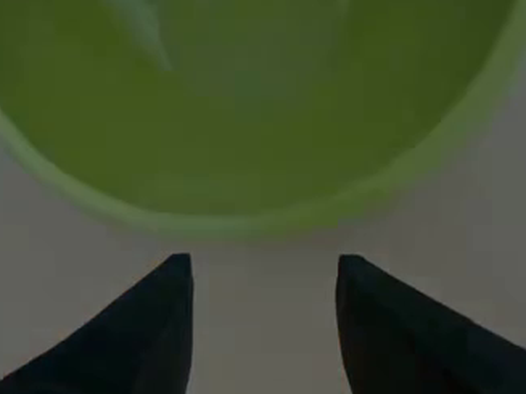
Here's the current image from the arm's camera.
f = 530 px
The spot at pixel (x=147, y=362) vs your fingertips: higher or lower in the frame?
lower
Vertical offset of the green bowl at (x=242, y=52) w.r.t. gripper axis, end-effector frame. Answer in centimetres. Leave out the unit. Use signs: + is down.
-3
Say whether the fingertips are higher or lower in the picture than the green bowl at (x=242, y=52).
lower
